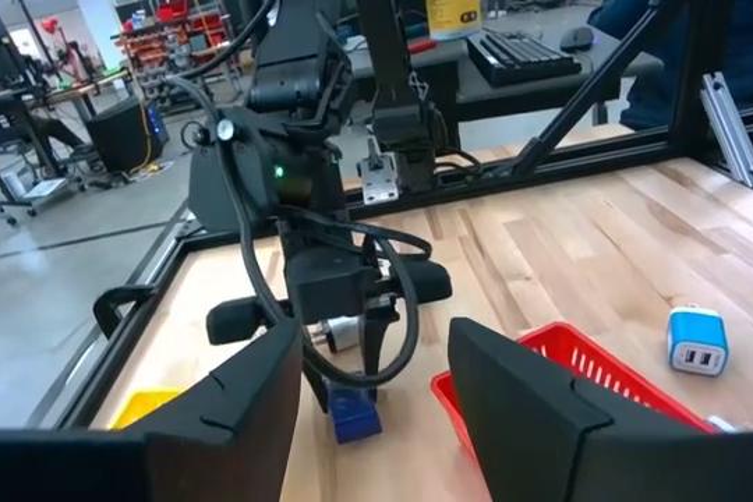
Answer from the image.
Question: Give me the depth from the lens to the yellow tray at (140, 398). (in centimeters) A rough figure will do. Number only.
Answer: 36

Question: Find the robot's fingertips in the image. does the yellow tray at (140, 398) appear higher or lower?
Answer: lower

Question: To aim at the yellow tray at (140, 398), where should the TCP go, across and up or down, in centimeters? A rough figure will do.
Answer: left: 17, then down: 17

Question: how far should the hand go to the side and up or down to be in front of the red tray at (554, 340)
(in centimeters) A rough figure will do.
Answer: right: 14, then down: 11

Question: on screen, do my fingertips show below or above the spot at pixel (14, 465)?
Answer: above

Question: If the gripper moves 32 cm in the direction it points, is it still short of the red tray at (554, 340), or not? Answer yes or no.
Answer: no

